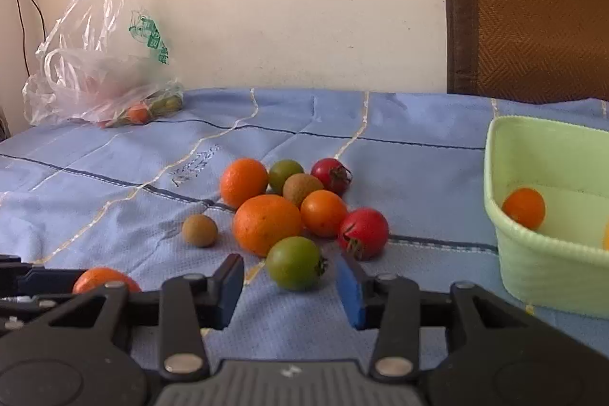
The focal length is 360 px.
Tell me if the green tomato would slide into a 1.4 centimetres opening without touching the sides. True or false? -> False
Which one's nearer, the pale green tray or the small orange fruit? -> The pale green tray
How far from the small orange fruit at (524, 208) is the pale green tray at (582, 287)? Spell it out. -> Seven centimetres
